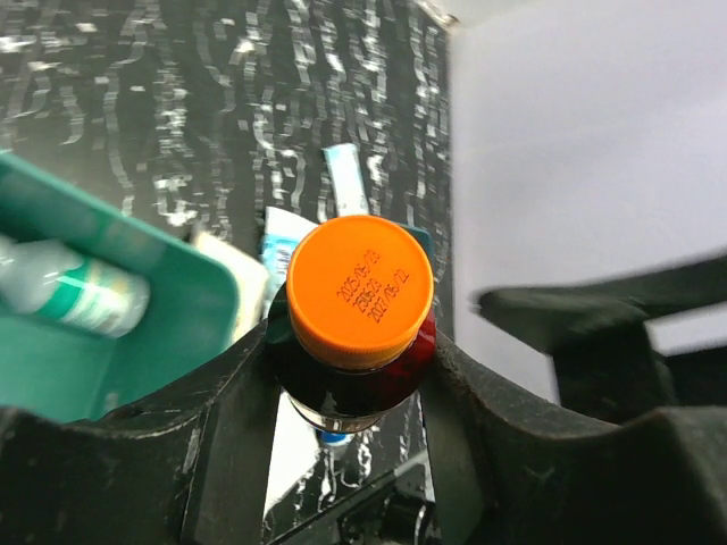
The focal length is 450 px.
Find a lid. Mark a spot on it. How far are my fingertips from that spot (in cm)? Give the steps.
Where the fingertips would meet: at (349, 332), depth ≈ 14.9 cm
Lid: at (359, 273), depth ≈ 8.3 cm
Ahead = object depth − fingertip depth = 8.3 − 14.9 = -6.6 cm
Right of the fingertips ≈ 0.3 cm
Down from the fingertips ≈ -1.9 cm
Total distance = √(ahead² + right² + down²) = √((-6.6)² + 0.3² + (-1.9)²) = 6.9 cm
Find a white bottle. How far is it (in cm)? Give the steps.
Position in the image: (53, 283)
Opposite edges: (60, 321), (78, 253)
Span in the image = √((78 − 60)² + (321 − 253)²) = 70 px
Physical span ≈ 4.3 cm
Distance from the camera = focal length × physical span / span in the image = 450 × 4.3 / 70 = 27.6 cm
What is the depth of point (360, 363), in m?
0.086
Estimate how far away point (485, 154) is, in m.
0.801
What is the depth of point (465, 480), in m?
0.081
